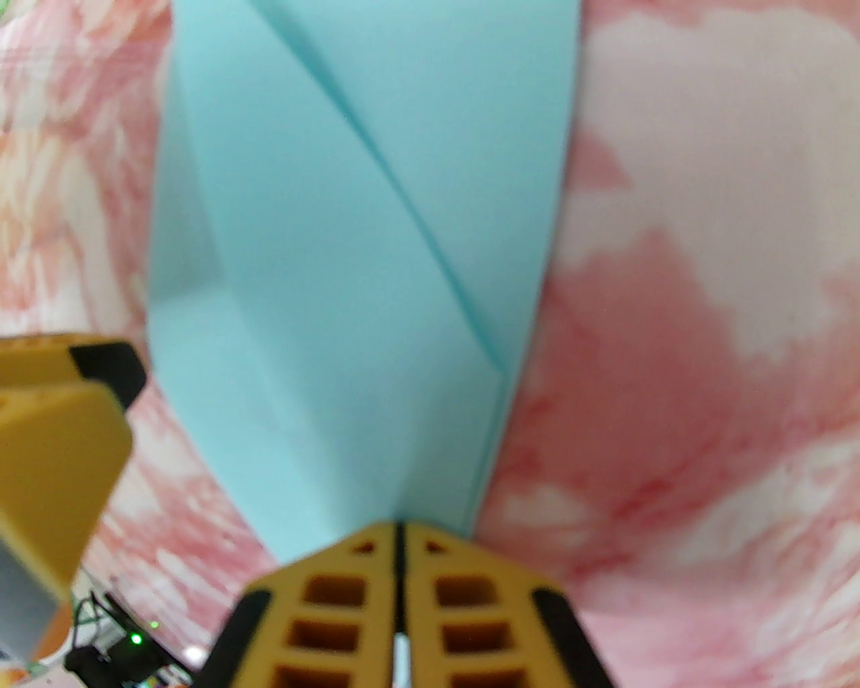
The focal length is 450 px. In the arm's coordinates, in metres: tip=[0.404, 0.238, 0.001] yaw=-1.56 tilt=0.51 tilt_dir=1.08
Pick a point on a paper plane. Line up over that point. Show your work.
Paper plane: pixel (349, 269)
Where the gripper would land: (421, 545)
Offset right in the picture ≈ -0.012 m
Offset up in the picture ≈ 0.060 m
Picture right, in the arm's axes = (cos(yaw), sin(yaw)) = (cos(-1.56), sin(-1.56)) = (0.011, -1.000)
Picture up, in the arm's axes = (-sin(yaw), cos(yaw)) = (1.000, 0.011)
Move = offset right · picture right + offset up · picture up = -0.012 · (0.011, -1.000) + 0.060 · (1.000, 0.011) = (0.060, 0.013) m
Goal = tip + move = (0.404, 0.238) + (0.060, 0.013) = (0.464, 0.251) m
Distance to move = √(0.060² + 0.013²) = 0.061 m
Lined up before the move (within 0.02 m)? 0.061 ≥ 0.02, so no
